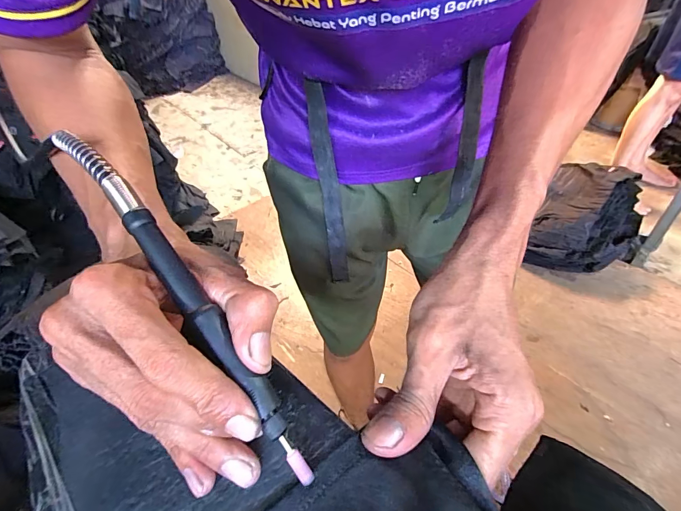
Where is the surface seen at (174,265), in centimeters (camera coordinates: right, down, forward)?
(-8.2, 0.5, 18.0)

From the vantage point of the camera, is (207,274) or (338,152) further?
(338,152)

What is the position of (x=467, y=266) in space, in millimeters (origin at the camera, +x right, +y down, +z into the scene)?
(72, 6, 206)

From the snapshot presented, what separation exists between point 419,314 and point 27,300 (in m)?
1.496

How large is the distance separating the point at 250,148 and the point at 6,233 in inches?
61.56

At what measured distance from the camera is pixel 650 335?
120.5 cm

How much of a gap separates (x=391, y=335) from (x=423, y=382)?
3.623 ft

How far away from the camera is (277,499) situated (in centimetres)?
16.7

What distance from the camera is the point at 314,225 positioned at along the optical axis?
49.0 cm

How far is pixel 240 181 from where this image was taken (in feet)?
7.306

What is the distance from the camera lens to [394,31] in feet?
0.751

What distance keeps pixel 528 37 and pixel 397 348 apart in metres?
1.096

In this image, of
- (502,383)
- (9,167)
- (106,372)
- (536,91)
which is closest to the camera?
(106,372)

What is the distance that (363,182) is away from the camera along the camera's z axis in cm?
44.8

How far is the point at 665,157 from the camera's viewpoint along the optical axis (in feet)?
6.684

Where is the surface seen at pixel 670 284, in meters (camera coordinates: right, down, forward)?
(1.256, 0.109, 1.385)

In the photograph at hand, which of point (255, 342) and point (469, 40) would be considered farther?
point (469, 40)

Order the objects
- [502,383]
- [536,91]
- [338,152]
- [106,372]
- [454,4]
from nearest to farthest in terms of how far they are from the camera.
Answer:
[106,372] < [502,383] < [454,4] < [536,91] < [338,152]

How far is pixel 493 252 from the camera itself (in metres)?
0.209

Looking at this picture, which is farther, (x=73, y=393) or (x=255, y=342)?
(x=73, y=393)

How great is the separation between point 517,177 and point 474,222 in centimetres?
3.7

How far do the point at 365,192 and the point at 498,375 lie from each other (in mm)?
325

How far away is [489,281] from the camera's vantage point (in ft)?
0.659
